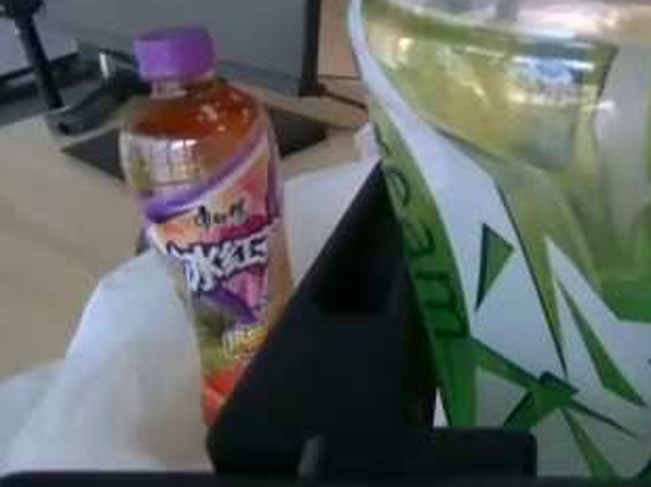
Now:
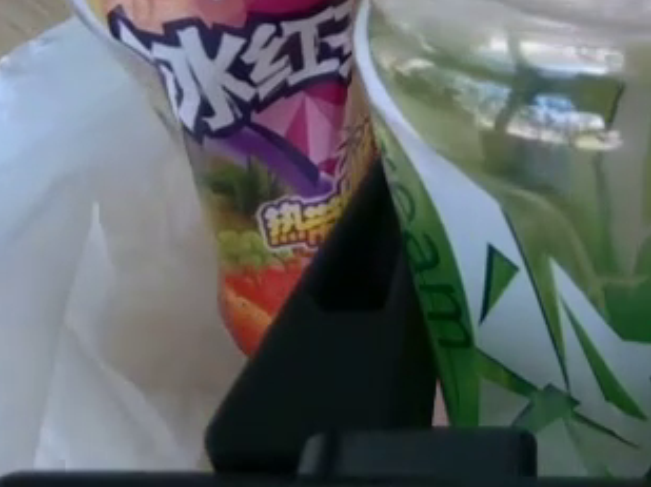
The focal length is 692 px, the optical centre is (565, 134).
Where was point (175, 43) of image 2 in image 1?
[191, 252]
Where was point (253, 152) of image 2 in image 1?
[222, 302]
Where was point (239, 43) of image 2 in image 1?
[217, 250]
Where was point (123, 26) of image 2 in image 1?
[171, 247]
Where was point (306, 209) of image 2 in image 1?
[247, 332]
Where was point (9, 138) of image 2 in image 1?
[105, 315]
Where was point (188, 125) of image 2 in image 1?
[193, 289]
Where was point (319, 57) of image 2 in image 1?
[251, 255]
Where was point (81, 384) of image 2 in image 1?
[123, 455]
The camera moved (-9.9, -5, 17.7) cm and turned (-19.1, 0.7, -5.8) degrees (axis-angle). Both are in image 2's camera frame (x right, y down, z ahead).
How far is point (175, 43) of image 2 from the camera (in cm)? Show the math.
Same point in image 1: (191, 252)
Lens distortion: small
With the camera's turn undone = (191, 252) rotated by (19.1, -0.7, 5.8) degrees = (178, -20)
Parallax in y = -20 − 43 = -63 px
Pixels from centre = -20 − 134 = -154 px
Depth = (focal length × move down − pixels from centre × move ahead) / parallax = (692 × (-5) − (-154) × 17.7) / (-63) = (-3460 − (-2725.8)) / (-63) = -734.2 / (-63) = 11.7 cm
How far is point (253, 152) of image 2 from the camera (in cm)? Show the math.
Same point in image 1: (222, 302)
Lens distortion: small
With the camera's turn undone = (222, 302) rotated by (19.1, -0.7, 5.8) degrees = (214, 33)
Parallax in y = 33 − 152 = -119 px
Pixels from centre = 33 − 134 = -101 px
Depth = (focal length × move down − pixels from centre × move ahead) / parallax = (692 × (-5) − (-101) × 17.7) / (-119) = (-3460 − (-1787.7)) / (-119) = -1672.3 / (-119) = 14.1 cm
